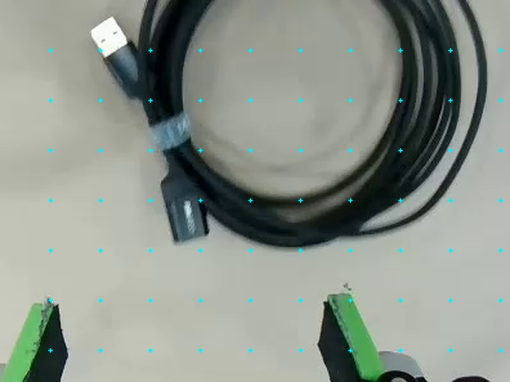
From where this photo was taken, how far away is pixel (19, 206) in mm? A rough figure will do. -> 211mm.
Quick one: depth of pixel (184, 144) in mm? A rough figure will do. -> 195mm.
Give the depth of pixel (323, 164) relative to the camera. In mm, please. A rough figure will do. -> 233mm.
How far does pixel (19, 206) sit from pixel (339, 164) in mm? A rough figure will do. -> 162mm.
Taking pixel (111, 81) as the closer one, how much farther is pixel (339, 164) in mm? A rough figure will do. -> 40mm.
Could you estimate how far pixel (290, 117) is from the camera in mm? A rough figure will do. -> 219mm.
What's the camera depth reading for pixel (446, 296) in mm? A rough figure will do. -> 292mm.
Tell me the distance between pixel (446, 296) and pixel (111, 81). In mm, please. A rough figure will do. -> 245mm.
